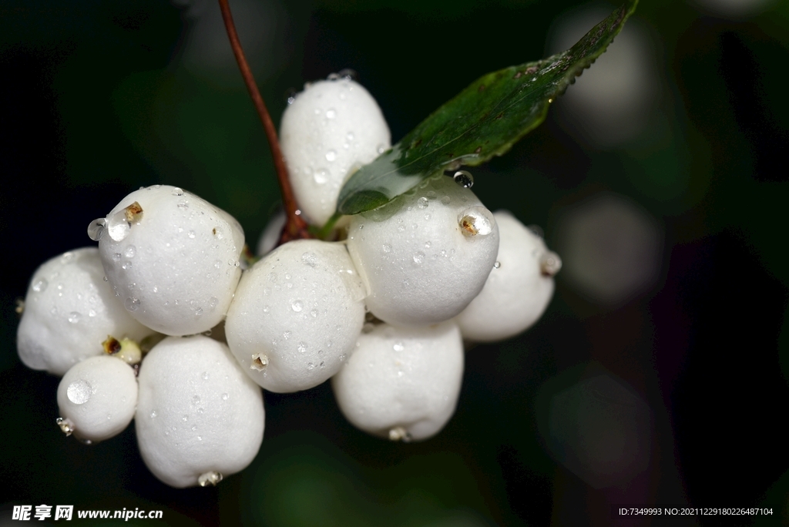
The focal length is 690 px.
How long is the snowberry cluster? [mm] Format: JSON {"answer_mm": 42}
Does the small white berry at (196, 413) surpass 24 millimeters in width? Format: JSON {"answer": false}
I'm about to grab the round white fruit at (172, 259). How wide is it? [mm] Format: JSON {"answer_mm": 12}
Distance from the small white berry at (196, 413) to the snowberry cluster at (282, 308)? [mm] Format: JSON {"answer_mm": 11}
